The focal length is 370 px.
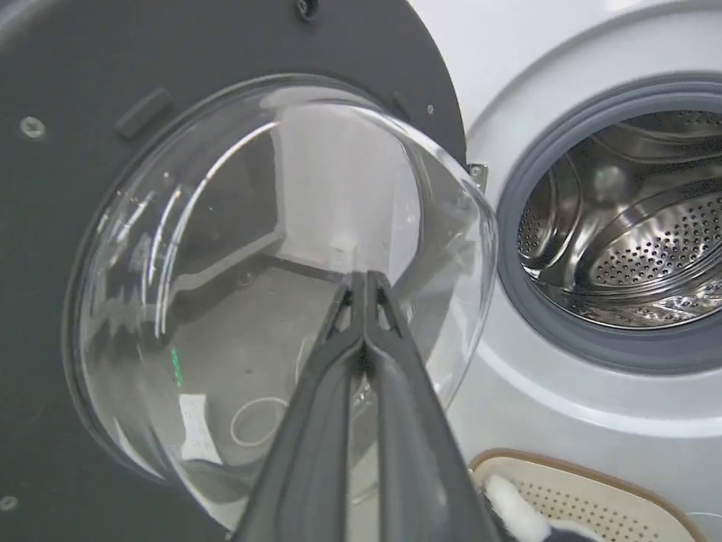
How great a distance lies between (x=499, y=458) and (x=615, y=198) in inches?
19.18

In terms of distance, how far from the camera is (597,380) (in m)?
0.467

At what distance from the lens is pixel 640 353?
436mm

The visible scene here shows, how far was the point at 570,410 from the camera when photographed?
48.7 cm

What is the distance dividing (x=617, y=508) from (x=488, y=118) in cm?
55.2

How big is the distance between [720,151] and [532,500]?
1.964 ft

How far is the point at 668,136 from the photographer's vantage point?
534 millimetres

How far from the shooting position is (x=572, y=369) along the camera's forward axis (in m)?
0.477

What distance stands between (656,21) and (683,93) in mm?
71

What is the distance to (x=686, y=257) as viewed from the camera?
56.8 centimetres

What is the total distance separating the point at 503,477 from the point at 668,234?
1.605 feet

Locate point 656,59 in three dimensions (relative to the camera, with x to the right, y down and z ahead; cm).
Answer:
(27.8, -20.0, 31.8)

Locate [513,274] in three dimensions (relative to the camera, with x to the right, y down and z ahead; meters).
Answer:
(0.192, 0.005, 0.457)

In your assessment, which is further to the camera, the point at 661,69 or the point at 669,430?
the point at 669,430

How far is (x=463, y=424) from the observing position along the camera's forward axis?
572 mm

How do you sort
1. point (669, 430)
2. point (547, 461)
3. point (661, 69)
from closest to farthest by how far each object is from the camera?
point (661, 69) → point (669, 430) → point (547, 461)

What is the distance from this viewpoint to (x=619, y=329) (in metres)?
0.460

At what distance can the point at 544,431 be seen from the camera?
20.17 inches

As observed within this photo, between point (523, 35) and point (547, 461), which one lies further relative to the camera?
point (547, 461)

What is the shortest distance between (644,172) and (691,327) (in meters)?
0.300

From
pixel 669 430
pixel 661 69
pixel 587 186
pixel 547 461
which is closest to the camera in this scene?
pixel 661 69

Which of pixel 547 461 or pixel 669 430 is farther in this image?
pixel 547 461

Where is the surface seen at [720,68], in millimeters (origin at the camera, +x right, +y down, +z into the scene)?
(327, -185, 299)
